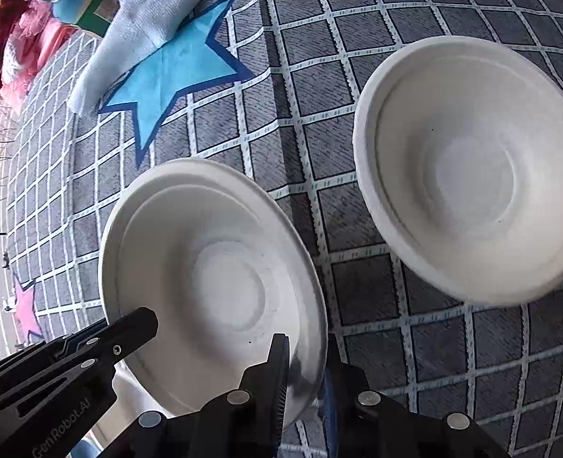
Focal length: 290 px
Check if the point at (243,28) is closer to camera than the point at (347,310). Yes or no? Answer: No.
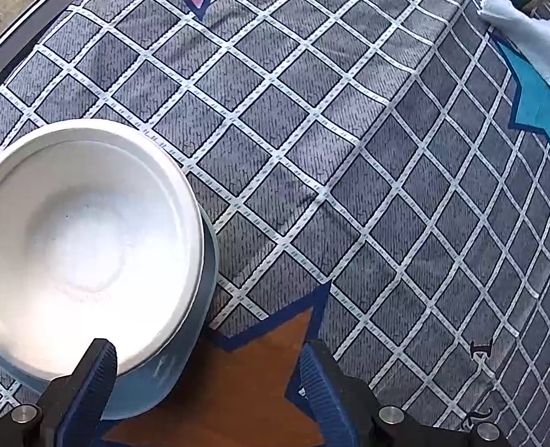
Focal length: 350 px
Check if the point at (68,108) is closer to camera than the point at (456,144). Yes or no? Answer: Yes.
